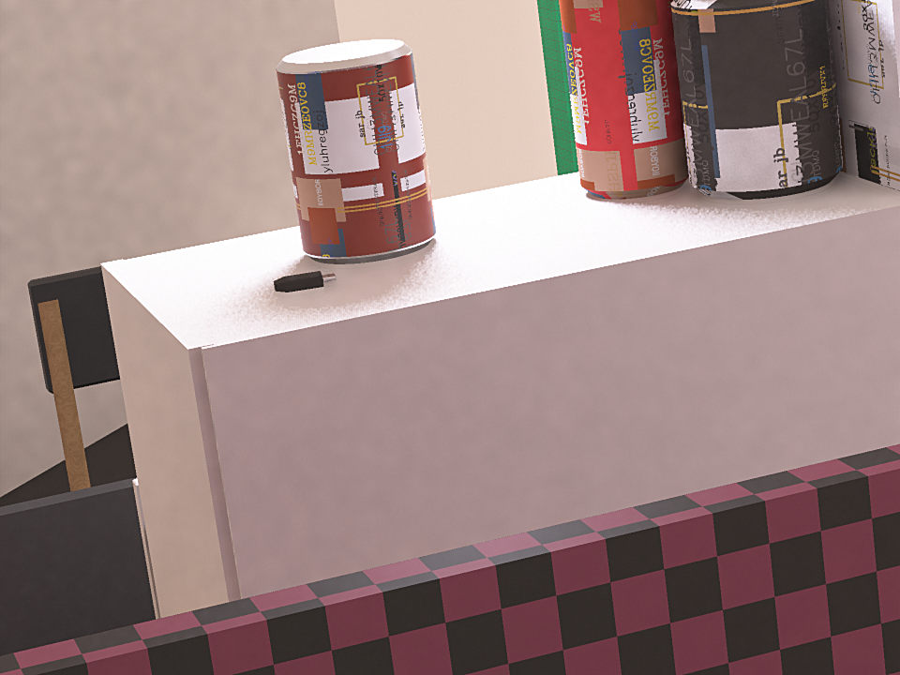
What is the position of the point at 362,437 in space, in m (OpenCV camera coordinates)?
(-0.044, 0.050, 1.222)

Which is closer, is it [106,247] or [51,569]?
[51,569]

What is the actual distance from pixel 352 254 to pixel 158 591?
0.261 meters

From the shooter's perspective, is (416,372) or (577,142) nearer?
(416,372)

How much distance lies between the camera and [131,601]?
68.97 inches

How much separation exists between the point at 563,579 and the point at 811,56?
2.281 ft

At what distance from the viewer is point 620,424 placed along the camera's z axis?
1.265 metres

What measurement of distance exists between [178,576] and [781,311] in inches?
14.30

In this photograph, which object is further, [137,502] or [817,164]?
[137,502]

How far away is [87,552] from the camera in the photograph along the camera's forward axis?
1.734m

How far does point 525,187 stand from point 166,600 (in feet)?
1.056

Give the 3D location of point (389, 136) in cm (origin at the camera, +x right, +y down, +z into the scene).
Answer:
(-3.2, -10.7, 130.5)

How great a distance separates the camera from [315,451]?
1.215m

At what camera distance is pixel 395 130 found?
130.7 cm

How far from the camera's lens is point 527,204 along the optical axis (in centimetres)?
141.1

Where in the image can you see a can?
(356, 151)

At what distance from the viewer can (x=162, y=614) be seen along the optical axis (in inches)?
57.06

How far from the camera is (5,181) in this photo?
17.373ft
